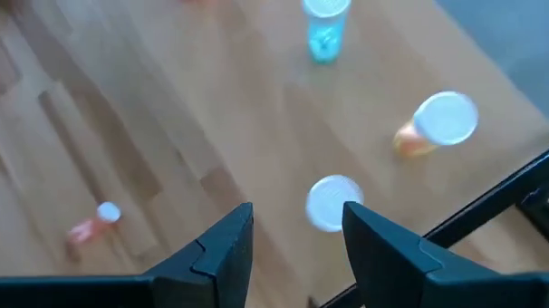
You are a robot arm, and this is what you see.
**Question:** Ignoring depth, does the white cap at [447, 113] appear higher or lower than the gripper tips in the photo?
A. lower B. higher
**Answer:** B

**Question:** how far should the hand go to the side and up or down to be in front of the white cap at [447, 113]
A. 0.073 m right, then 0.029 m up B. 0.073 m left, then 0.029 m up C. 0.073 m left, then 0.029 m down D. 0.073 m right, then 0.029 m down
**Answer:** A

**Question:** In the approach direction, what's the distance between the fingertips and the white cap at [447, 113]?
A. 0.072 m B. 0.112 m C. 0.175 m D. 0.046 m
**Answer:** D

